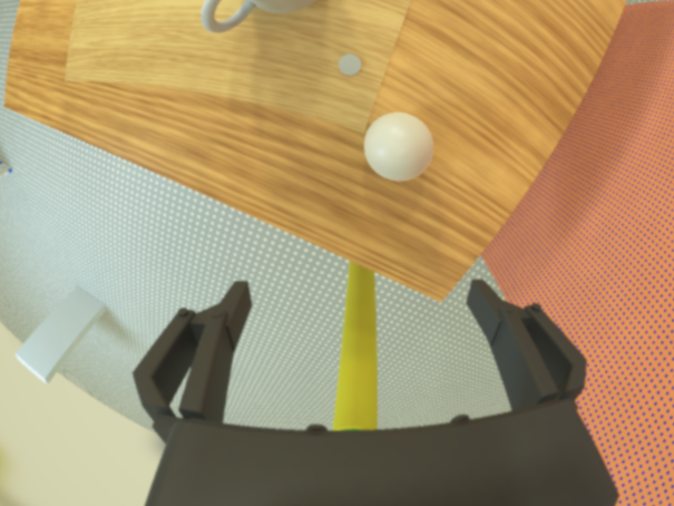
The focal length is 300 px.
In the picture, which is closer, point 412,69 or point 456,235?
point 412,69

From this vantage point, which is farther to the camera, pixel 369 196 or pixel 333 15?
pixel 369 196

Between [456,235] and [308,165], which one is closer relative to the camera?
[308,165]

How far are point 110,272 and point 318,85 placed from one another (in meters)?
1.934

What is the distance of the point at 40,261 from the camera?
1.565 metres

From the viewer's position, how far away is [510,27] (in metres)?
0.181

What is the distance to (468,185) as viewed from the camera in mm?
266

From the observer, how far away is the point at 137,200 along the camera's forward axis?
123.7 cm

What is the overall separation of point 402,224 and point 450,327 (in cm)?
137.4

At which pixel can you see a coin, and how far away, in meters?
(350, 65), 0.218 meters

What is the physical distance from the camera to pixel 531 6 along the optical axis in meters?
0.164

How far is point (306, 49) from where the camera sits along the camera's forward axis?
8.44 inches

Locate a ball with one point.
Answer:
[399, 146]

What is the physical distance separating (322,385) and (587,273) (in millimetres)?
1789

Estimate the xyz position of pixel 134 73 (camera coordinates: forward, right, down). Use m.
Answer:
(0.222, -0.213, -0.192)

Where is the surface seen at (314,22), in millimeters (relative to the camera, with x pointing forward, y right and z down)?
(201, -18, -197)

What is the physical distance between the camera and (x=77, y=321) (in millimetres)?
1455

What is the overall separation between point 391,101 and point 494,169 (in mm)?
118

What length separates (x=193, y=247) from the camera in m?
1.356
